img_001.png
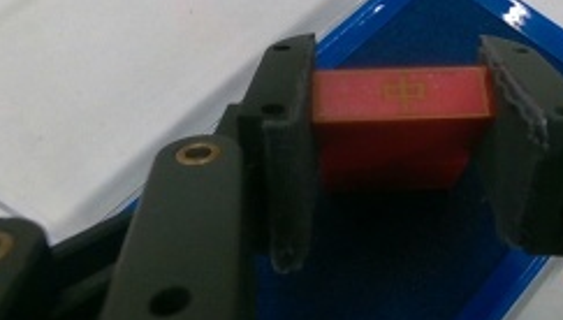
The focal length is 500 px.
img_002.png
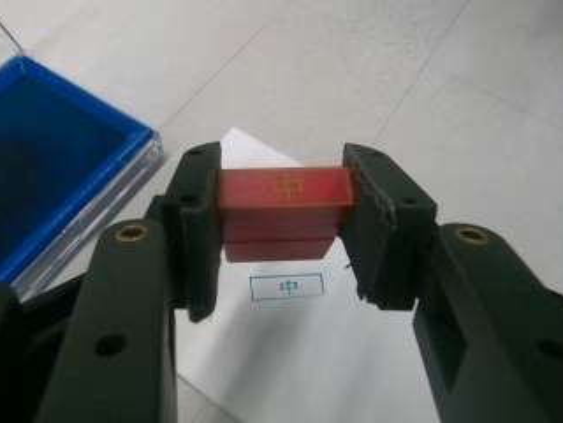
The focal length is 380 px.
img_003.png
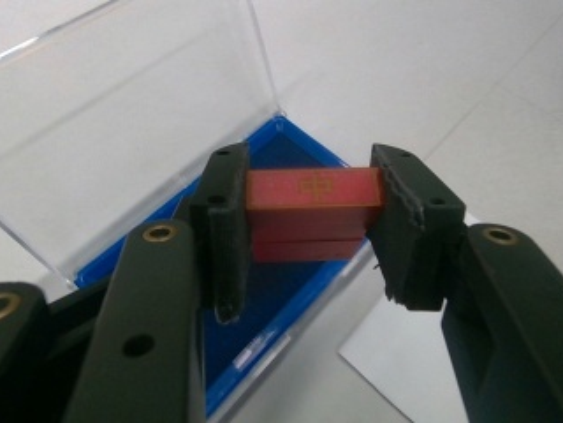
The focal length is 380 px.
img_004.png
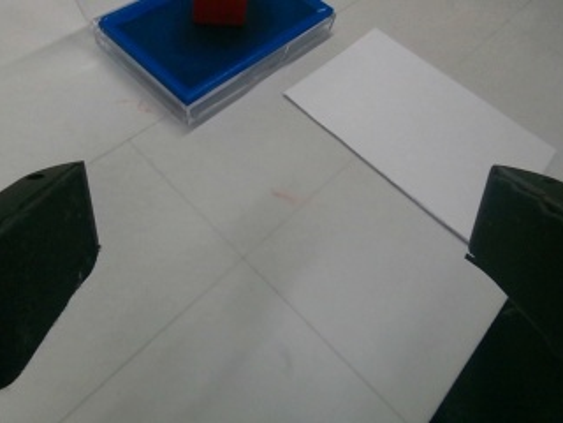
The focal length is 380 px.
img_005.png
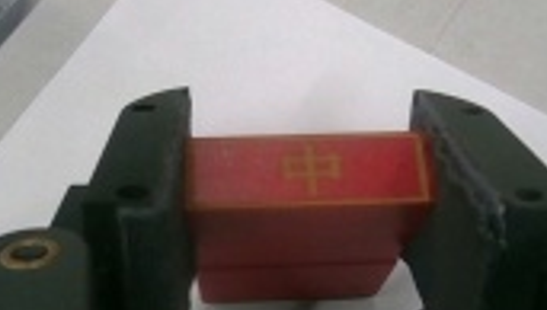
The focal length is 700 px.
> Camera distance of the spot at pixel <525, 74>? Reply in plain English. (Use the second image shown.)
Maybe 23.3 centimetres.
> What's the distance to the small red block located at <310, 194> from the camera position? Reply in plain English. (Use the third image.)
I'd say 10.1 centimetres.
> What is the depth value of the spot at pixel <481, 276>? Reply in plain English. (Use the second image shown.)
That's 6.9 centimetres.
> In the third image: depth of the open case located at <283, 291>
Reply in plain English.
16.6 centimetres from the camera.
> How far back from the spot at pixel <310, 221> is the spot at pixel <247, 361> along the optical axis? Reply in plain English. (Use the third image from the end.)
That's about 4.7 centimetres.
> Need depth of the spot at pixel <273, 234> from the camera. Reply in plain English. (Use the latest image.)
Somewhere near 10.2 centimetres.
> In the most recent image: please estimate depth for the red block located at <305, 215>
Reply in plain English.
The red block located at <305, 215> sits about 9.9 centimetres away.
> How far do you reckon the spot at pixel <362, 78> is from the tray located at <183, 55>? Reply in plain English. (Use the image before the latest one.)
Best guess: 11.9 centimetres.
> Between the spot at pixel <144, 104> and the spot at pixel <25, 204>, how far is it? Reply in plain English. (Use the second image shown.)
The distance is about 7.7 centimetres.
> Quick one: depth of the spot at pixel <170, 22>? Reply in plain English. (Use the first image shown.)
I'd say 17.2 centimetres.
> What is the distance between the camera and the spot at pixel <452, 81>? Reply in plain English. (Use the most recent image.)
The depth is 14.6 centimetres.
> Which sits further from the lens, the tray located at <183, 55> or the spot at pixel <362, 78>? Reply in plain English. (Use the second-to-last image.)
The spot at pixel <362, 78> is deeper.
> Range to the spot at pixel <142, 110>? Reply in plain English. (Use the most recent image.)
Somewhere near 10.5 centimetres.
